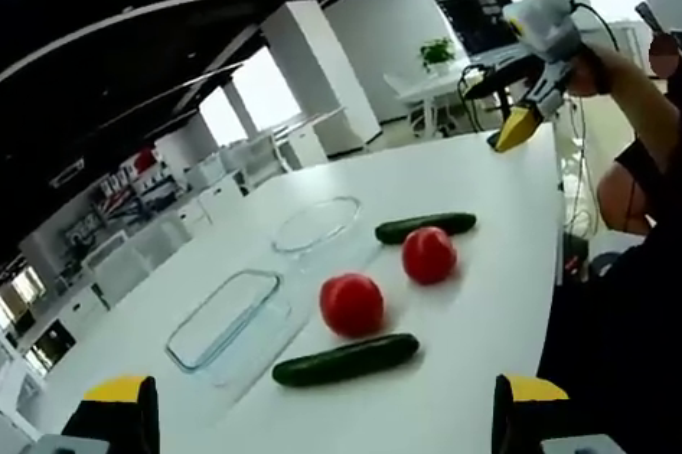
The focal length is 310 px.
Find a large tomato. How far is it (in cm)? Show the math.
Position in the image: (351, 297)
Endpoints: (320, 305), (382, 305)
Apparent size = 382 - 320 = 62 px
Real size ≈ 6.8 cm
Depth = focal length × real size / apparent size = 310 × 6.8 / 62 = 34.0 cm
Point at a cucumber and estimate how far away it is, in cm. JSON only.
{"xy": [366, 356], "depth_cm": 27.3}
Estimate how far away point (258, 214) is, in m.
0.984
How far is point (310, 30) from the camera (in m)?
3.579
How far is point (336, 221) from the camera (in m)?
0.525
